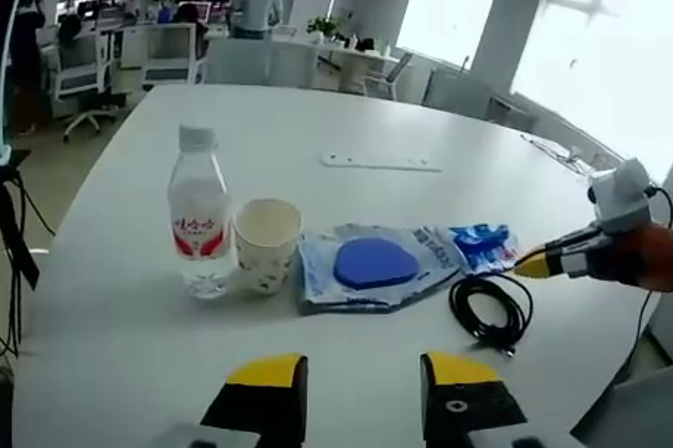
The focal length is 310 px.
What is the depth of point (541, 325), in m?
0.364
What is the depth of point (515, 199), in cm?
70.5
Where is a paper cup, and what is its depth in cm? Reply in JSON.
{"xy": [269, 224], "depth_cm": 29.7}
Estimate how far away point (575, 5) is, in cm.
182.7
